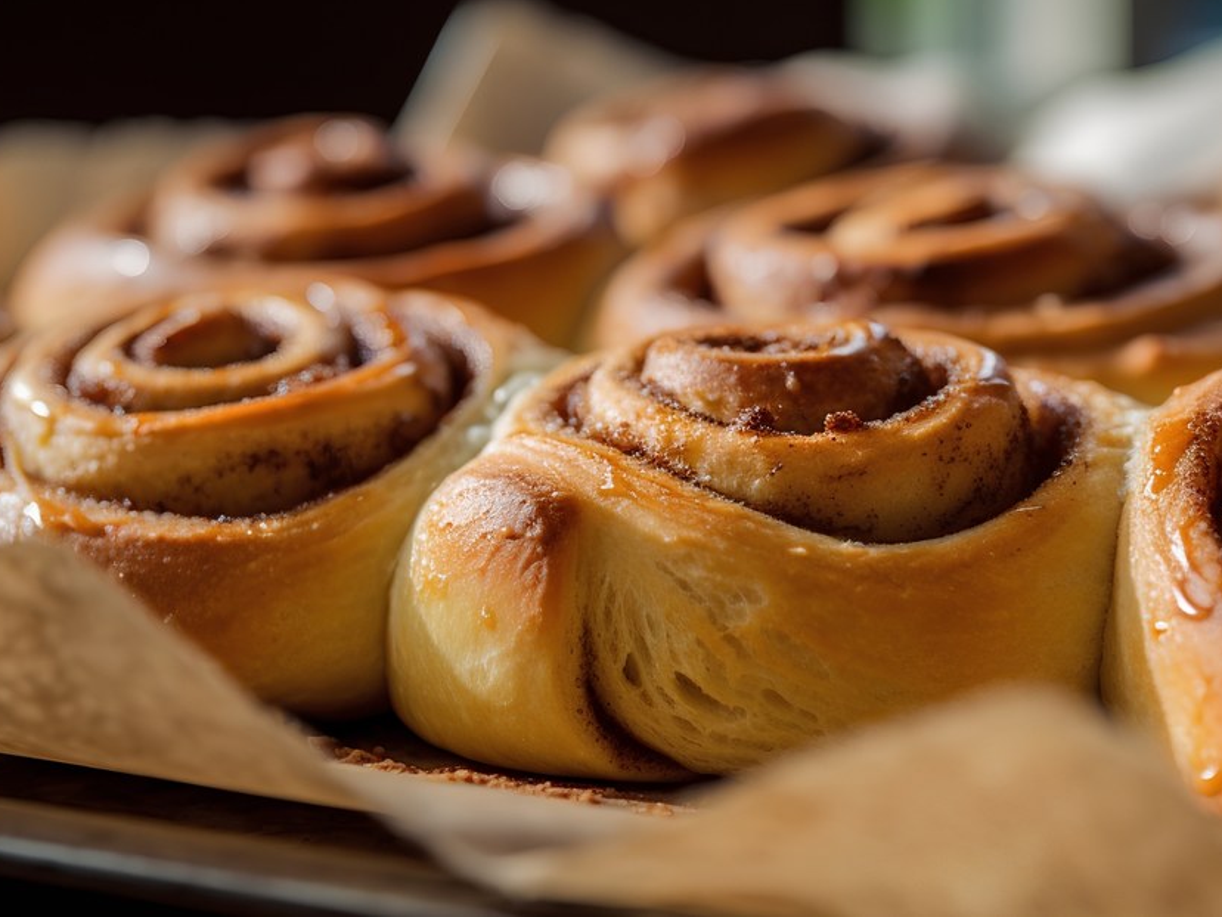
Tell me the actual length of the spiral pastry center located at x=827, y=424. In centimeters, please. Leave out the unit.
5.5
